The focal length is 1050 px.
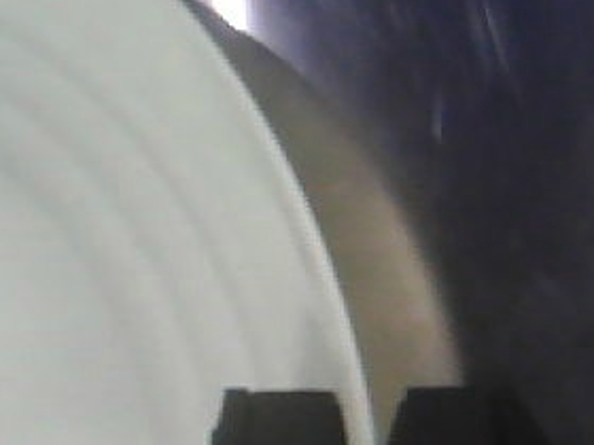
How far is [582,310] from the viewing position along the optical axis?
16.2cm

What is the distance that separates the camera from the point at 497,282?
0.543 ft

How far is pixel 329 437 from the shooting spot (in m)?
0.099

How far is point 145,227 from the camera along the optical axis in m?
0.140

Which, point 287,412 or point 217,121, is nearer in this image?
point 287,412

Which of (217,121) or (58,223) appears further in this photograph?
(58,223)

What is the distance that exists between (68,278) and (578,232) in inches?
3.00

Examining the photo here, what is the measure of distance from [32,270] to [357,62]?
0.210ft

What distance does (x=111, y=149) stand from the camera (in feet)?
0.457

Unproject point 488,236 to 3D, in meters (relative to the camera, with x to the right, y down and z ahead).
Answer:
(0.030, 0.002, 0.164)

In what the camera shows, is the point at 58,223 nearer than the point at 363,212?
Yes

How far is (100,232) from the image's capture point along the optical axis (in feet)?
0.475

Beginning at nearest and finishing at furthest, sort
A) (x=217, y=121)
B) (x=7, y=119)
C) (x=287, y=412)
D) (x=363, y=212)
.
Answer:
(x=287, y=412) < (x=217, y=121) < (x=7, y=119) < (x=363, y=212)

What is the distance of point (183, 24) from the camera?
0.126m

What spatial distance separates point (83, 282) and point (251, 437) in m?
0.055

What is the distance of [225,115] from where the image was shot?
0.125 meters

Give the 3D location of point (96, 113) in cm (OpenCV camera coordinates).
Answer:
(-2.6, -1.4, 13.9)

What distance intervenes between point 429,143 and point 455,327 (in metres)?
0.031

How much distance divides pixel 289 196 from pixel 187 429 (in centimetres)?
3.8

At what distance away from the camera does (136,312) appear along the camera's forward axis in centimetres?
14.4

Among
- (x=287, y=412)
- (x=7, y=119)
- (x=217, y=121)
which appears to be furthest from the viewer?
(x=7, y=119)

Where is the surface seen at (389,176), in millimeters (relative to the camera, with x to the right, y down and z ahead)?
(15, -8, 177)

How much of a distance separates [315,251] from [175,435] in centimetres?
3.7
